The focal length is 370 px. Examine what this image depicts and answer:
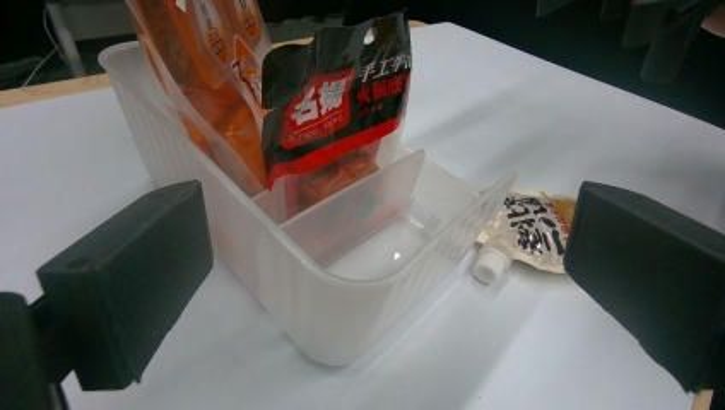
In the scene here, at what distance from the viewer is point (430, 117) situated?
41.3cm

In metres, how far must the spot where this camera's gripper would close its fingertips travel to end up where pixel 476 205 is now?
0.073

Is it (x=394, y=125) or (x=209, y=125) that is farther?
(x=394, y=125)

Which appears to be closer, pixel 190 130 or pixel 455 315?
pixel 190 130

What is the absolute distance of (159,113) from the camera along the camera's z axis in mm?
184

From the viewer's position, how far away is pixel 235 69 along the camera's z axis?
205 mm

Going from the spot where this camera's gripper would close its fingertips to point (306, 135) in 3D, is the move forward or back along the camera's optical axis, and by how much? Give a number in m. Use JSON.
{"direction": "forward", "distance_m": 0.063}

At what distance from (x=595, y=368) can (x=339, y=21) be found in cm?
272.9

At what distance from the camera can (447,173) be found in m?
0.246

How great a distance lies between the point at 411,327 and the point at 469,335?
1.38 inches

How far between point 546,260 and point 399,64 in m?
0.170

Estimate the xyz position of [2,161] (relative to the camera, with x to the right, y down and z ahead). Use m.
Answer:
(-0.269, -0.033, 0.276)

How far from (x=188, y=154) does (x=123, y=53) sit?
0.400ft

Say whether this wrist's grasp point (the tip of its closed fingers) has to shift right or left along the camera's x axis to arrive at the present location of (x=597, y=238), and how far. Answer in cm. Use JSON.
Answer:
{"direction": "right", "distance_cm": 4.4}

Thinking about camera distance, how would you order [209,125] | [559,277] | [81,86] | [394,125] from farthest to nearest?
[81,86] → [559,277] → [394,125] → [209,125]

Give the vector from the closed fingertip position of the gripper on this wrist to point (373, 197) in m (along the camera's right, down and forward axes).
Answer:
(0.002, 0.000, 0.120)

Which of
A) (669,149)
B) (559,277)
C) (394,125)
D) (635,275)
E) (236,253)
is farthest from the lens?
(669,149)

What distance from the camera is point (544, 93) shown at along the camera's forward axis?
50.5cm

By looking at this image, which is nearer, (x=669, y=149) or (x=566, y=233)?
(x=566, y=233)

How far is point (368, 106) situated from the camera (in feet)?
0.632

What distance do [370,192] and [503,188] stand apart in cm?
7.4

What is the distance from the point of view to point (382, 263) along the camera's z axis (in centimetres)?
25.0

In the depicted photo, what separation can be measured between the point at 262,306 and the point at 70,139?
23.6cm

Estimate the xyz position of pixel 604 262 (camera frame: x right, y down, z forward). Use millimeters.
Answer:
(50, 12, 76)

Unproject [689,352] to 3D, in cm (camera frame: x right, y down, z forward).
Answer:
(5.4, 2.4, 6.0)

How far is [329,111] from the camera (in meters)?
0.174

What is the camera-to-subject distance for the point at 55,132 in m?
0.310
